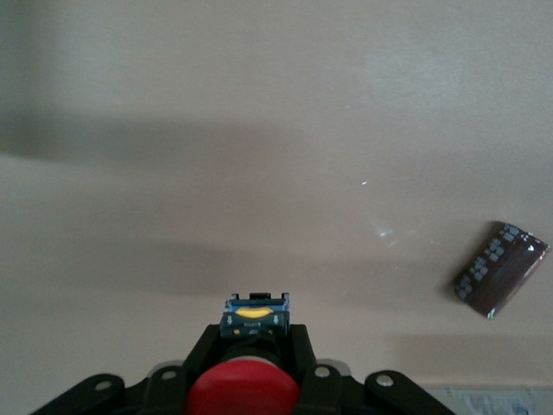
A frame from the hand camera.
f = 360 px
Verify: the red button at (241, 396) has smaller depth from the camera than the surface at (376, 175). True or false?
True

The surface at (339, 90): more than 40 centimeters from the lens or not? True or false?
False

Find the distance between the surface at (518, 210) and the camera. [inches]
9.5

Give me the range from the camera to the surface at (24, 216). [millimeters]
246

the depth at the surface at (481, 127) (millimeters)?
227

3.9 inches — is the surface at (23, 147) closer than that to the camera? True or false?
False

